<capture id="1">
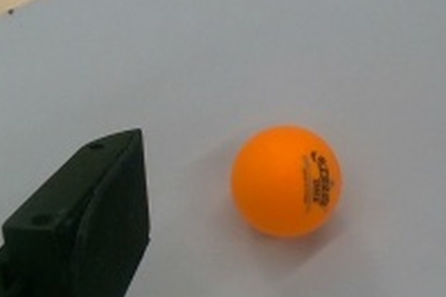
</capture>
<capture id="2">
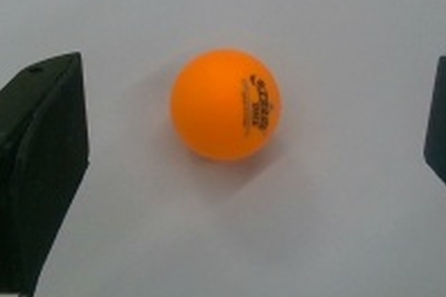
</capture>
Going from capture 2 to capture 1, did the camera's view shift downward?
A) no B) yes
A) no
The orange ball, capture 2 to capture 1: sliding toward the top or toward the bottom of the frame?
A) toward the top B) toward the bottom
B) toward the bottom
